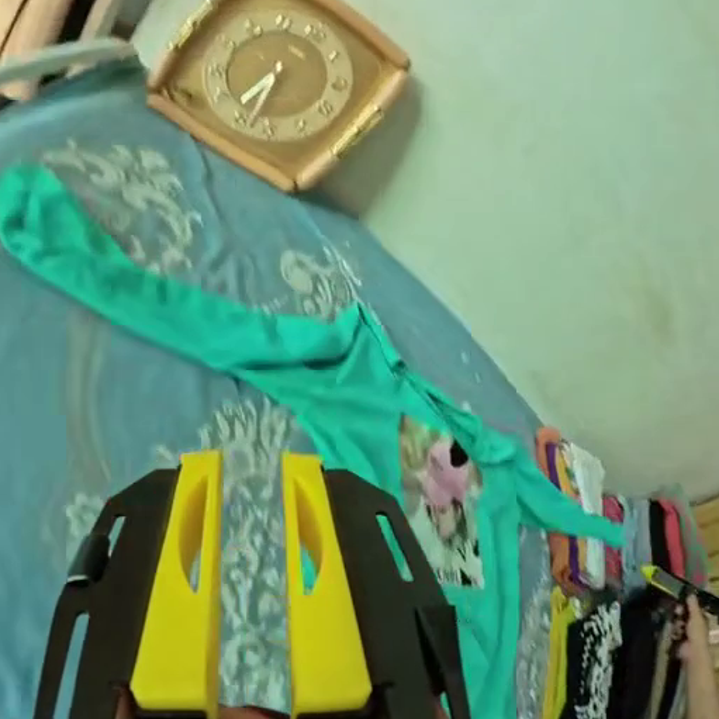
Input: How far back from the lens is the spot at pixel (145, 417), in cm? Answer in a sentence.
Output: The range from the camera to the spot at pixel (145, 417) is 38.8cm.
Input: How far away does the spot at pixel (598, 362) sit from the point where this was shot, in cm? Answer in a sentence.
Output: Relative to the camera, the spot at pixel (598, 362) sits at a depth of 129.0cm.
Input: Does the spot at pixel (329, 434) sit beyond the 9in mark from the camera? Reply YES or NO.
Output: YES
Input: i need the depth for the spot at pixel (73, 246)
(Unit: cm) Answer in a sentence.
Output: Looking through the camera, the spot at pixel (73, 246) is about 39.7cm away.
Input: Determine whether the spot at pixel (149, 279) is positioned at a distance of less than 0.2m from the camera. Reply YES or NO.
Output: NO
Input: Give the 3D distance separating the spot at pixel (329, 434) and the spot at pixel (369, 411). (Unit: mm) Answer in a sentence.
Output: Between the spot at pixel (329, 434) and the spot at pixel (369, 411), the distance is 123mm.
